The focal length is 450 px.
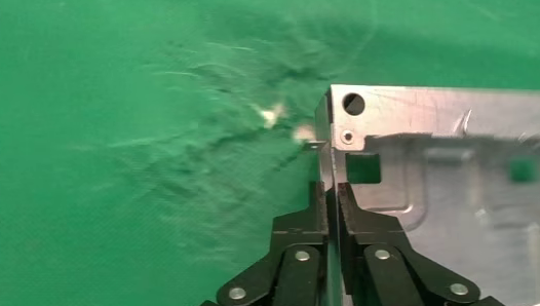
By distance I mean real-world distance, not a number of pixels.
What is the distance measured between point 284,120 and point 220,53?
0.039m

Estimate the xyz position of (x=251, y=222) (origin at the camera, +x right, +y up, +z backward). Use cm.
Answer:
(-0.7, -2.8, -18.2)

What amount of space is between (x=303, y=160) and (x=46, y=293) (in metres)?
0.110

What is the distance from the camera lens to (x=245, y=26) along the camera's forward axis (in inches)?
7.87

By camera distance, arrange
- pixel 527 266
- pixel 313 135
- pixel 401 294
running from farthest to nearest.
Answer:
pixel 313 135
pixel 527 266
pixel 401 294

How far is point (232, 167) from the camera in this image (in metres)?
0.186

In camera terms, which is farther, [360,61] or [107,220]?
[360,61]

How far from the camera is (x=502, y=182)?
16.7cm

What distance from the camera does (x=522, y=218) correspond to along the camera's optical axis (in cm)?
16.5

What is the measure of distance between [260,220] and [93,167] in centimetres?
6.7

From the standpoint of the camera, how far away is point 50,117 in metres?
0.179

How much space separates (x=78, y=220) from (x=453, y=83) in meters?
0.175

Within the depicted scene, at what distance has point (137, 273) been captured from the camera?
171 mm

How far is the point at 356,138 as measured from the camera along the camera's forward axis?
15.5cm

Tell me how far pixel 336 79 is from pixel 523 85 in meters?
0.099

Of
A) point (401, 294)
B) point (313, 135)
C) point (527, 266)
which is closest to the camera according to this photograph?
point (401, 294)

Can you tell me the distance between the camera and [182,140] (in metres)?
0.185

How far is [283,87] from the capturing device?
0.197 meters

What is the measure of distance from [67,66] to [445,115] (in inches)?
5.72

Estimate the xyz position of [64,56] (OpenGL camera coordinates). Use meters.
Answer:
(-0.079, 0.037, -0.185)

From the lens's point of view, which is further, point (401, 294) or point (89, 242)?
point (89, 242)

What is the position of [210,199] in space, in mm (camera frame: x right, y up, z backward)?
(-23, -19, -182)

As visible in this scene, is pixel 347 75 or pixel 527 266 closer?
pixel 527 266
